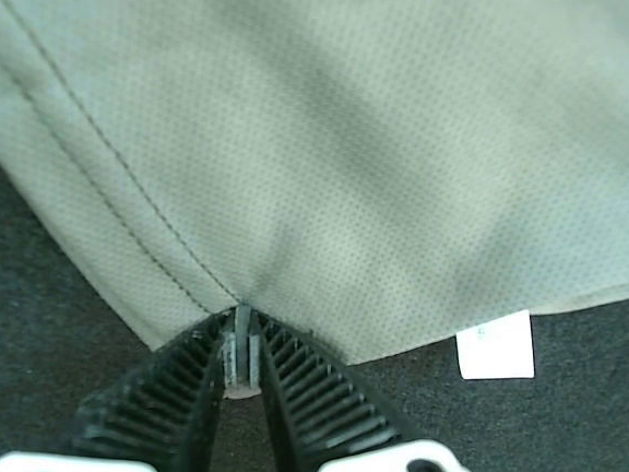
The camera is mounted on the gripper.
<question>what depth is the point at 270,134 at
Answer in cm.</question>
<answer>13.9 cm</answer>
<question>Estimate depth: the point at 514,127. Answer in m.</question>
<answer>0.146 m</answer>
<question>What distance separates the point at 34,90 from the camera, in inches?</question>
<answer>5.0 in</answer>
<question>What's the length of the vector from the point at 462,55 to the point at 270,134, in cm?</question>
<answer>5.6 cm</answer>
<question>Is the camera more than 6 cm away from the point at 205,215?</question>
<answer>yep</answer>
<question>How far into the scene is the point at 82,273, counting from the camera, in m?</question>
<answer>0.134 m</answer>
